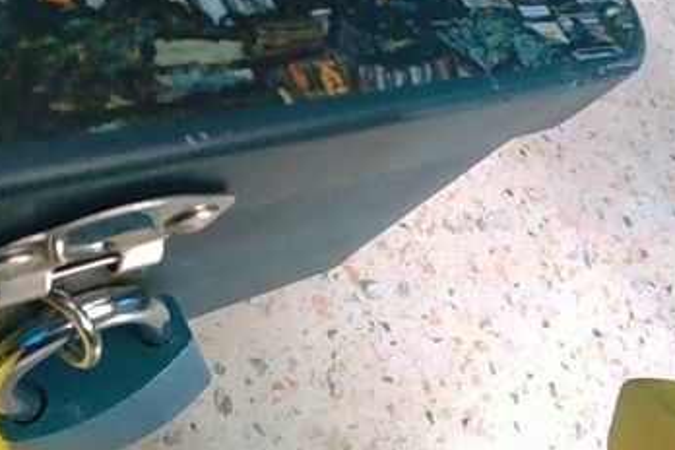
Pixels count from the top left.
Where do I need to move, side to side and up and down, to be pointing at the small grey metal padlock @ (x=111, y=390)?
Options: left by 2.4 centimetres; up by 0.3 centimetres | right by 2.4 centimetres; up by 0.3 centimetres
left by 2.4 centimetres; up by 0.3 centimetres

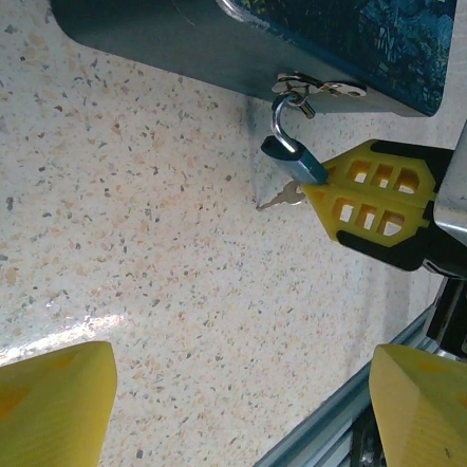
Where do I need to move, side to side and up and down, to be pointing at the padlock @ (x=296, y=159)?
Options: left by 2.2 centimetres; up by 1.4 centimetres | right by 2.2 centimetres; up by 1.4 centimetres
right by 2.2 centimetres; up by 1.4 centimetres

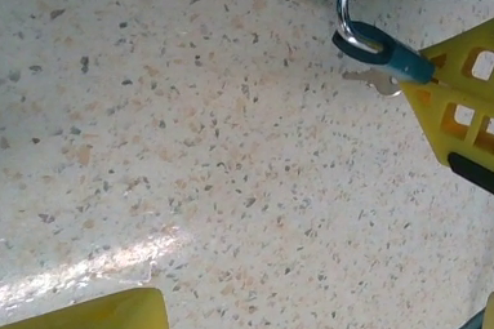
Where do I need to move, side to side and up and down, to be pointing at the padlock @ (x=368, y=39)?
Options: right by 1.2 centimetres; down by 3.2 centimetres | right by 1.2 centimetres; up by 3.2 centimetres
right by 1.2 centimetres; up by 3.2 centimetres

